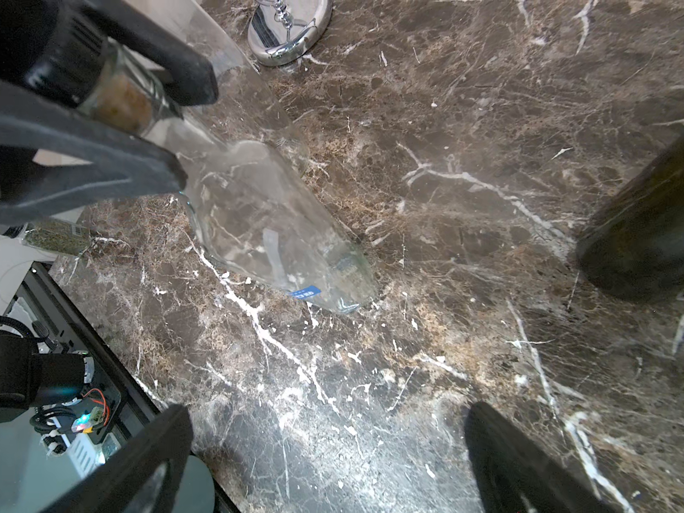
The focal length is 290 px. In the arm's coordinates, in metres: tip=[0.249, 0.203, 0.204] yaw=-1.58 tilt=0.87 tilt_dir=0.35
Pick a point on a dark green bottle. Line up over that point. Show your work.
Dark green bottle: pixel (658, 244)
Spot straight below the gripper: (410, 382)
Gap right in the image: about 0.152 m
Gap up in the image: about 0.074 m
Image right, in the arm's axes = (cos(yaw), sin(yaw)) = (cos(-1.58), sin(-1.58)) = (-0.009, -1.000)
Image up, in the arm's axes = (-sin(yaw), cos(yaw)) = (1.000, -0.009)
Move = gap right * image right + gap up * image up = 0.152 * (-0.009, -1.000) + 0.074 * (1.000, -0.009) = (0.073, -0.153) m
New position = tip + move = (0.249, 0.203) + (0.073, -0.153) = (0.322, 0.050) m
Length of the move = sqrt(0.073^2 + (-0.153)^2) = 0.170 m
Already lined up (within 0.02 m)? 0.170 >= 0.02, so no
